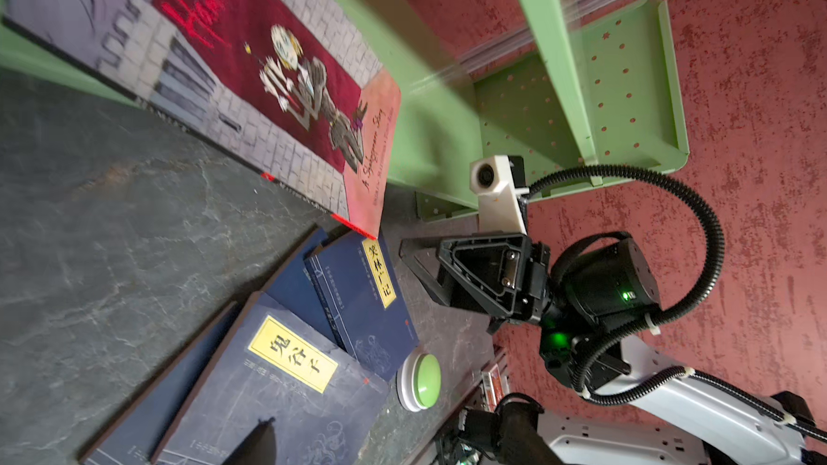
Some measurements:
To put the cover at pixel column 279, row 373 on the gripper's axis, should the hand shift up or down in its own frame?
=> You'd move down.
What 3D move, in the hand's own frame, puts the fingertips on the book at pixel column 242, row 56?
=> Shift 7.9 cm left, 10.0 cm up and 13.2 cm forward.
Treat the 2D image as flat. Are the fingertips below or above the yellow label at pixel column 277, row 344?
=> In the 2D image, the fingertips are below the yellow label at pixel column 277, row 344.
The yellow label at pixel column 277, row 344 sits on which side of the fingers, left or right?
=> Left, that's it.
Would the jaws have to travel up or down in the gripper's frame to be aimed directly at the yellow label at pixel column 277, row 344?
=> Move down.
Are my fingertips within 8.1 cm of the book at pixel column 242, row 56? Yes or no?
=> No
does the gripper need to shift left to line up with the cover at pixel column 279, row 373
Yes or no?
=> Yes
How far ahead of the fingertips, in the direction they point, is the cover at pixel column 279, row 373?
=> Around 14.5 cm forward.
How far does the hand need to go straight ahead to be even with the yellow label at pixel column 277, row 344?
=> 15.5 cm ahead.
